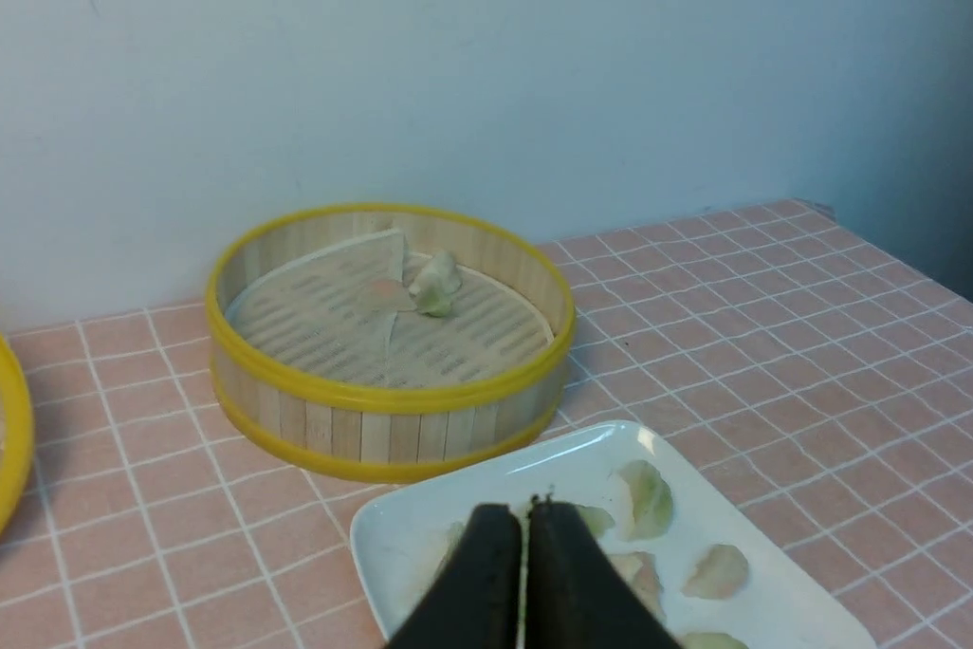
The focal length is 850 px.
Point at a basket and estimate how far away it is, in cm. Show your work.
Pixel: (396, 420)
Opposite edges: (213, 343), (570, 343)
Size in the image = 570 − 213 = 357 px
Real size ≈ 23.2 cm
Distance = focal length × real size / size in the image = 850 × 23.2 / 357 = 55.2 cm
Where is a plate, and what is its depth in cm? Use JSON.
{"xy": [805, 637], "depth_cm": 47.7}
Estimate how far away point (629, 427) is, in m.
0.585
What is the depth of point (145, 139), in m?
0.592
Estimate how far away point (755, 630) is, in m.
0.479
